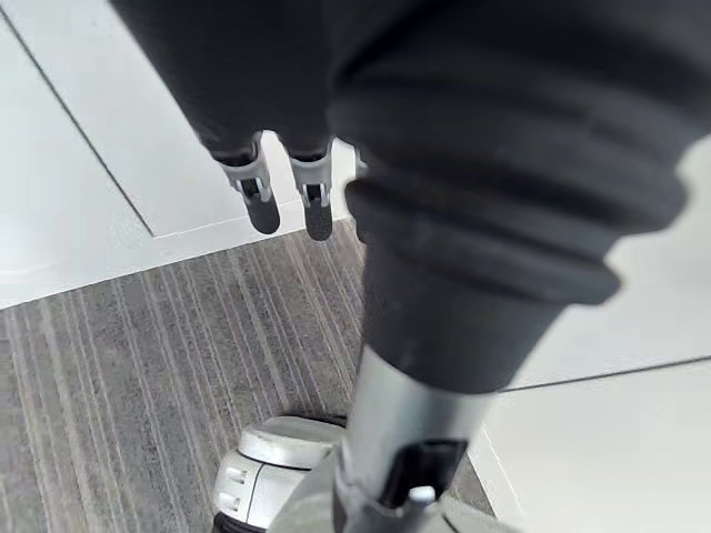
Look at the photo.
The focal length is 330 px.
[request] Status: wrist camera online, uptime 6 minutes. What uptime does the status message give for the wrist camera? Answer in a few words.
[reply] 6 minutes
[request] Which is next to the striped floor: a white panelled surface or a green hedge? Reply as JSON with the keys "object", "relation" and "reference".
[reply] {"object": "white panelled surface", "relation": "next to", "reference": "striped floor"}
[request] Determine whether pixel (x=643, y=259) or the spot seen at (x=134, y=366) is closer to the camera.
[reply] Pixel (x=643, y=259)
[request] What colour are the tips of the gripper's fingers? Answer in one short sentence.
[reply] The fingertips are black.
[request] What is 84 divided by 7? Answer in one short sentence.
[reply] 84 divided by 7 is 12.
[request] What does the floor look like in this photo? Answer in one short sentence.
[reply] The floor is covered in a streaky, striped pattern.
